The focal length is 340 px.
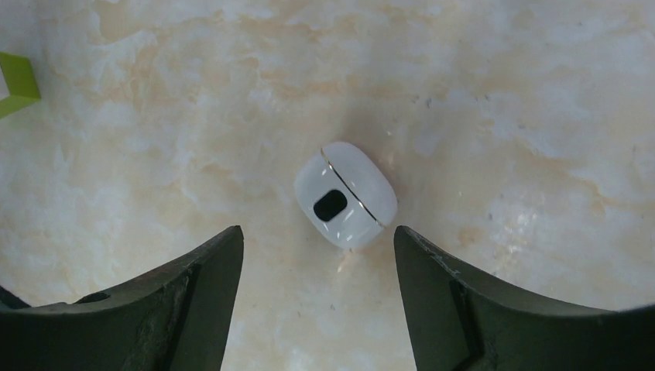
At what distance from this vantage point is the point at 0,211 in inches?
10.82

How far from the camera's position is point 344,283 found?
0.651ft

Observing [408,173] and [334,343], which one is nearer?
[408,173]

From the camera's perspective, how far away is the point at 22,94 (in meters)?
0.237

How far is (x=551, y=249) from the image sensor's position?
166mm

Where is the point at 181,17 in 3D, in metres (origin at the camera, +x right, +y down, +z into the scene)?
(-0.091, -0.105, 0.208)

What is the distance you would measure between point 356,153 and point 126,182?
16.9 cm

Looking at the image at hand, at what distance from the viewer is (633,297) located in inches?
6.25

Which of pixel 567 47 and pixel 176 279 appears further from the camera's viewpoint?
pixel 567 47

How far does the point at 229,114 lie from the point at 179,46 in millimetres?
56

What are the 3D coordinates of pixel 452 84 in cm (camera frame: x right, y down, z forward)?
(6.4, -5.2, 17.0)

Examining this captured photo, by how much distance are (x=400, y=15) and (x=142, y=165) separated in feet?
0.621

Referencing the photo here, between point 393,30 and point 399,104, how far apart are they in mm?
38

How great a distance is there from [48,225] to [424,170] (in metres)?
0.288

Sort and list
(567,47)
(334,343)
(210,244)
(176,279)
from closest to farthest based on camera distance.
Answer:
(176,279)
(210,244)
(567,47)
(334,343)

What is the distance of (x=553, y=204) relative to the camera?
0.537ft

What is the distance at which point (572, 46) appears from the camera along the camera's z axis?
6.08 inches

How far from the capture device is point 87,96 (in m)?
0.236

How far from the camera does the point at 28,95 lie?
9.46 inches

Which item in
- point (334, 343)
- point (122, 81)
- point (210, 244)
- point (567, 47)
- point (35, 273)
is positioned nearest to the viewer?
point (210, 244)

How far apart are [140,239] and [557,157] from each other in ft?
0.859

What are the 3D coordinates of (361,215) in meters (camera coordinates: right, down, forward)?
(0.017, 0.015, 0.167)

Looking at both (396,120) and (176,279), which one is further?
(396,120)
